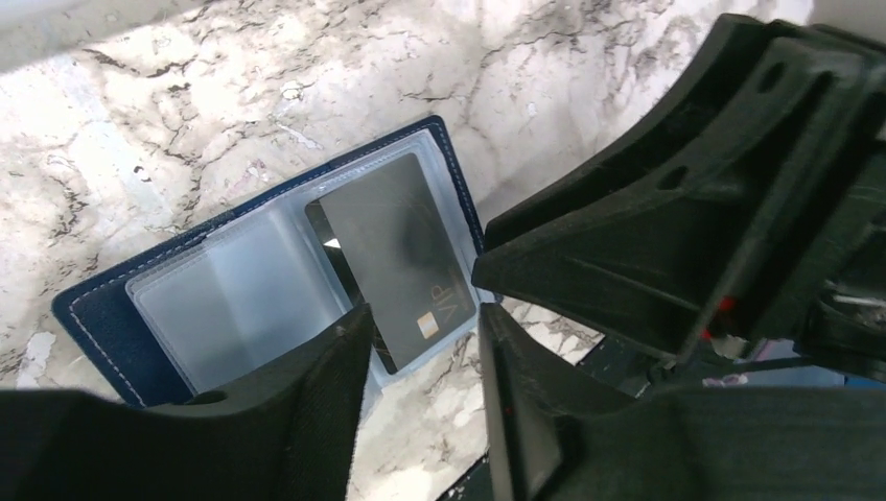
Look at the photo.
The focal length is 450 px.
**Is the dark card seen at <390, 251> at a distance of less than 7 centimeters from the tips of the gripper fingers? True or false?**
True.

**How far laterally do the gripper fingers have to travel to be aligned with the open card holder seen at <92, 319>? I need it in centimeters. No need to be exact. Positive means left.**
10

